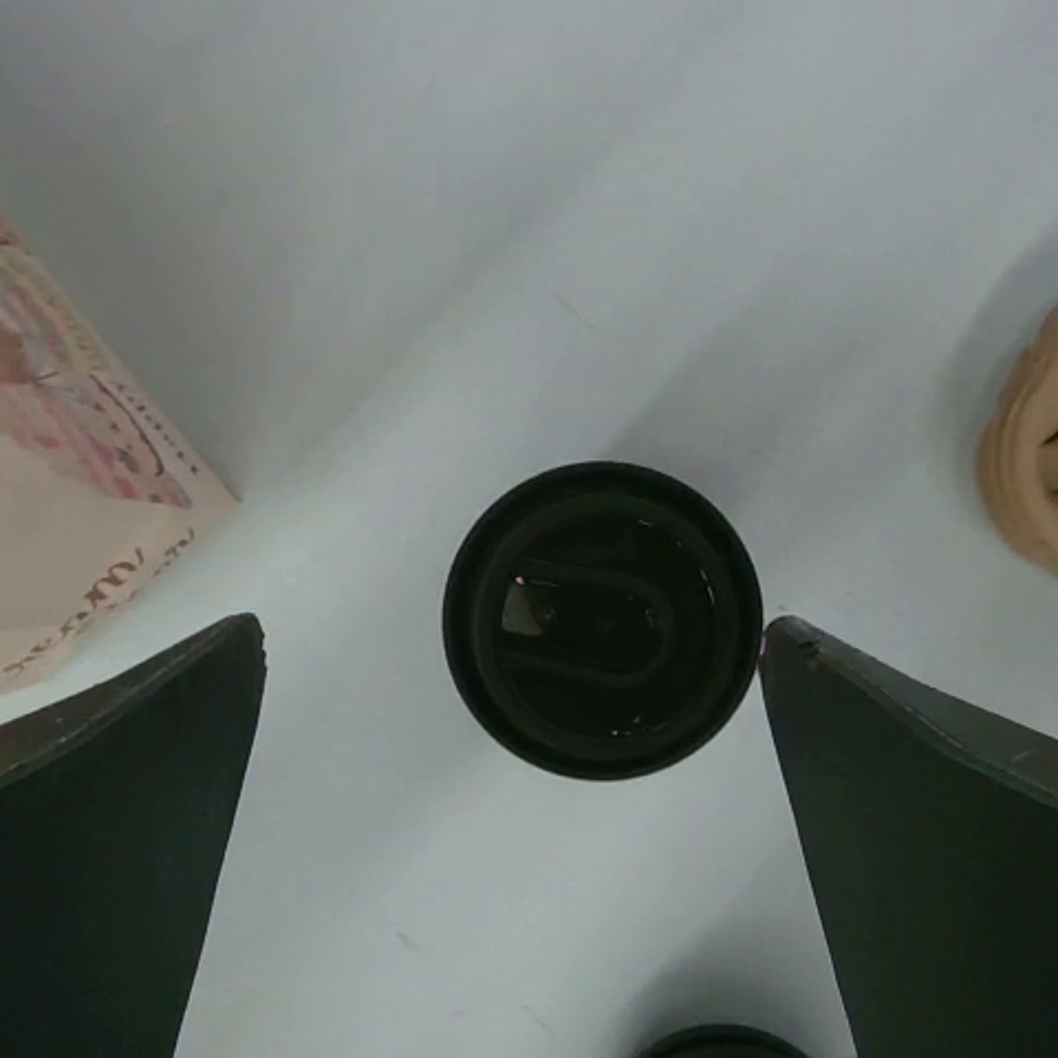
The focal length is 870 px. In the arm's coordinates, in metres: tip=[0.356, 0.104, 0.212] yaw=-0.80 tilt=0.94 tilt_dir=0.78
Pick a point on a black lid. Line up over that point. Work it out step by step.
Black lid: at (602, 600)
Where the gripper would land: (517, 611)
Error right in the image ≈ 0.023 m
Error up in the image ≈ 0.003 m
Image right, in the arm's axes = (cos(yaw), sin(yaw)) = (cos(-0.80), sin(-0.80)) = (0.697, -0.717)
Image up, in the arm's axes = (-sin(yaw), cos(yaw)) = (0.717, 0.697)
Move = error right * image right + error up * image up = 0.023 * (0.697, -0.717) + 0.003 * (0.717, 0.697) = (0.018, -0.014) m
Goal = tip + move = (0.356, 0.104) + (0.018, -0.014) = (0.374, 0.090) m
Length of the move = sqrt(0.018^2 + (-0.014)^2) = 0.023 m
Lined up before the move (within 0.02 m)? 0.023 >= 0.02, so no
